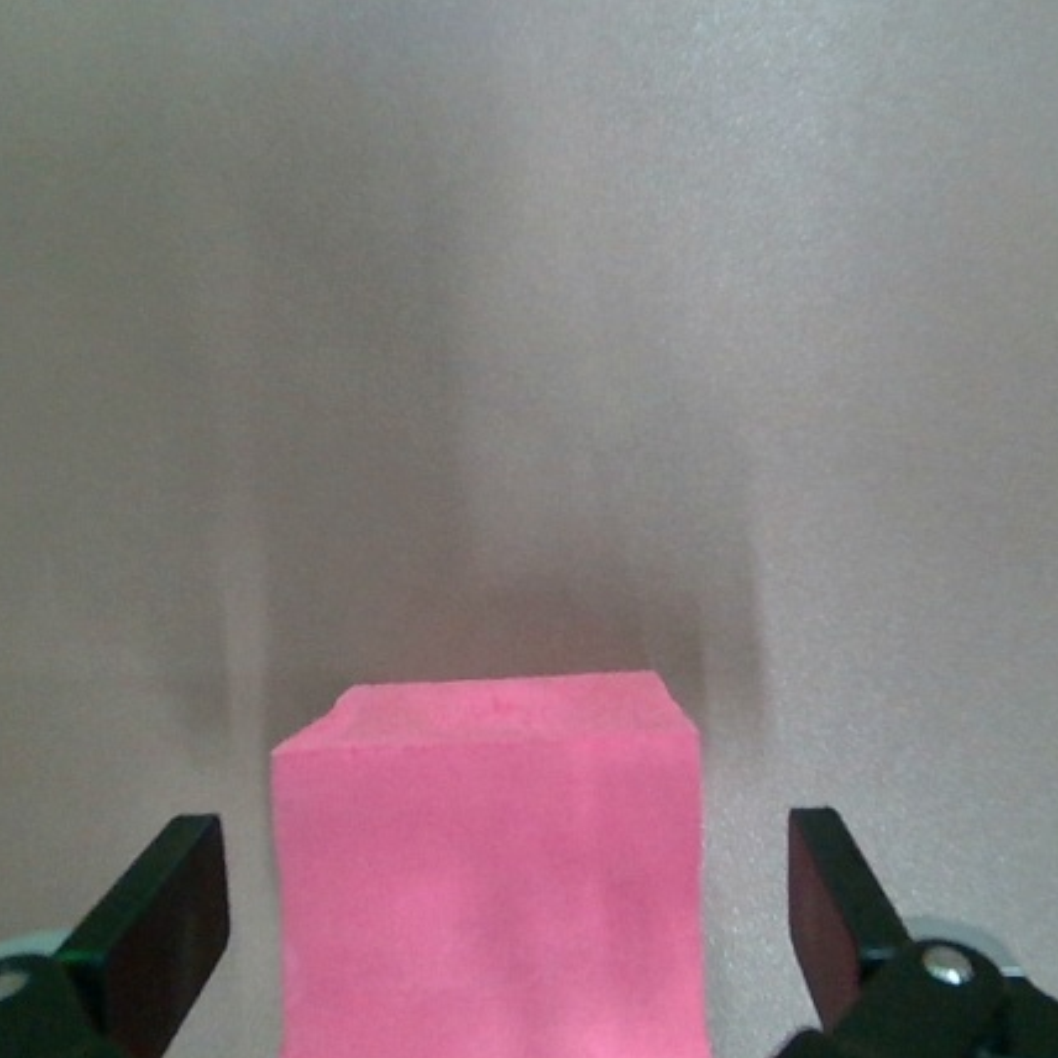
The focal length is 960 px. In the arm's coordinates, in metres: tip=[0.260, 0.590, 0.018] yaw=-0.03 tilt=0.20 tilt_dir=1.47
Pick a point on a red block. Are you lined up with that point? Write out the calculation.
Red block: pixel (485, 866)
Spot straight below the gripper: (508, 824)
Offset right in the picture ≈ -0.001 m
Offset up in the picture ≈ 0.005 m (measured parallel to the ground, though from here the point appears below the landing spot)
Picture right, in the arm's axes = (cos(yaw), sin(yaw)) = (cos(-0.03), sin(-0.03)) = (1.000, -0.030)
Picture up, in the arm's axes = (-sin(yaw), cos(yaw)) = (0.030, 1.000)
Move = offset right * picture right + offset up * picture up = -0.001 * (1.000, -0.030) + 0.005 * (0.030, 1.000) = (-0.001, 0.005) m
Goal = tip + move = (0.260, 0.590) + (-0.001, 0.005) = (0.259, 0.595) m
Distance to move = sqrt((-0.001)^2 + 0.005^2) = 0.005 m
Lined up (within 0.02 m)? 0.005 < 0.02, so yes
